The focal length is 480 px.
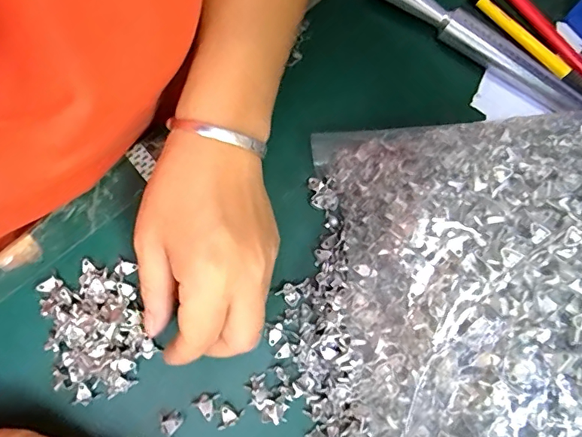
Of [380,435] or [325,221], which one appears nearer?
[380,435]

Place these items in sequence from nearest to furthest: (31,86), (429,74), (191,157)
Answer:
(31,86) < (191,157) < (429,74)

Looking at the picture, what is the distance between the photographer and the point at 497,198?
0.826ft

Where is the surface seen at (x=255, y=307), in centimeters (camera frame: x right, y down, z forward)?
(-1.8, 4.5, 24.6)

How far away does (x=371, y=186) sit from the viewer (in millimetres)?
285

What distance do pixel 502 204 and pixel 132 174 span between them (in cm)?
22.1

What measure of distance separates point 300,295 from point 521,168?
0.145 meters

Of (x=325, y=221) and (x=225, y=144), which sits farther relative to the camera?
(x=325, y=221)

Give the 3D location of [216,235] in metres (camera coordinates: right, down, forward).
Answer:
(-0.035, 0.008, 0.225)

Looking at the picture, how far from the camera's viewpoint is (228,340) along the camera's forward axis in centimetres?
25.2

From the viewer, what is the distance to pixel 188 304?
230 mm

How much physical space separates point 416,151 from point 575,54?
0.538ft

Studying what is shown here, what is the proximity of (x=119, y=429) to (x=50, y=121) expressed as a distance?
181 mm

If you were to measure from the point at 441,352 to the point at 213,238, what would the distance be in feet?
0.410

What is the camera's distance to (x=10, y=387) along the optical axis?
0.281 metres

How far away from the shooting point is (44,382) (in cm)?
28.2

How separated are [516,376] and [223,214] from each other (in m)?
0.149

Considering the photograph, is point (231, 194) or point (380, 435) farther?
point (380, 435)

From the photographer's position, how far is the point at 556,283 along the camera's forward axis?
0.729 ft

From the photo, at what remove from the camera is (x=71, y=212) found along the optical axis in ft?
0.978

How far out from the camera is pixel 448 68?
1.153ft

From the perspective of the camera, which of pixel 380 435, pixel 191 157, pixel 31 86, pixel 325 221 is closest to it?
pixel 31 86

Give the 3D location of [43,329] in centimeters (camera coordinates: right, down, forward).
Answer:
(-14.7, 6.6, 28.4)
